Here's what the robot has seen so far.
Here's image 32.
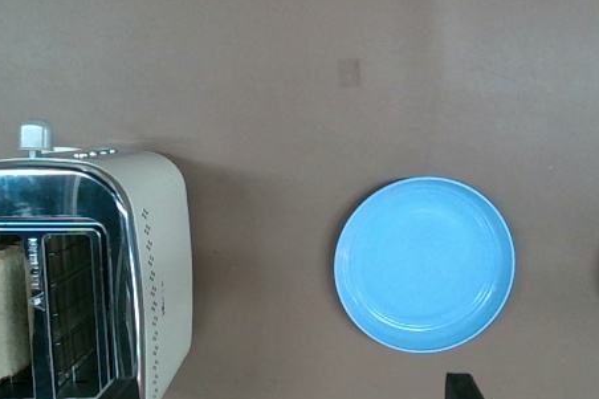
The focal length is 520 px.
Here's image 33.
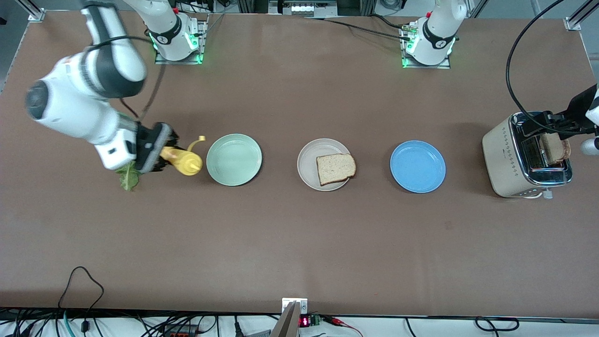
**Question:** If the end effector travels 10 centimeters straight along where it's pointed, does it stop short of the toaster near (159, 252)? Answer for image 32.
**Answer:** Yes.

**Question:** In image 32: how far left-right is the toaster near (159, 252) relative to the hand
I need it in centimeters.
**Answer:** 13.6 centimeters left.

